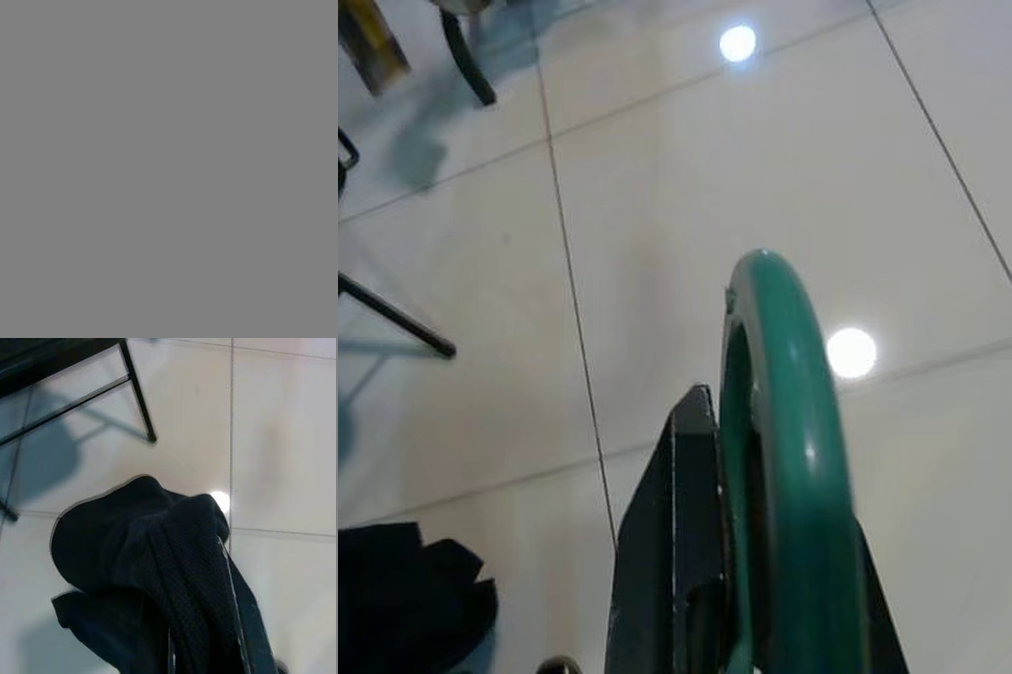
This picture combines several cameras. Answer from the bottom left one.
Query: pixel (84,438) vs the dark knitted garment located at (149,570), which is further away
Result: Pixel (84,438).
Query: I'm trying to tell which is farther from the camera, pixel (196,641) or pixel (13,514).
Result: Pixel (13,514).
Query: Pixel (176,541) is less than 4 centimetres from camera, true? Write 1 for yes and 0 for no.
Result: 0
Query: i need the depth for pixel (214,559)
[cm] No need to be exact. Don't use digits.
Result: Seven centimetres.
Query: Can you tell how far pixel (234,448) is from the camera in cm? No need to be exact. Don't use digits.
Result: Eighty-one centimetres.
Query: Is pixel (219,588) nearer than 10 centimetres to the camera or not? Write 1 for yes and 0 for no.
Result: 1
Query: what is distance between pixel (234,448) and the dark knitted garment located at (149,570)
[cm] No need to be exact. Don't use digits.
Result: Seventy-eight centimetres.
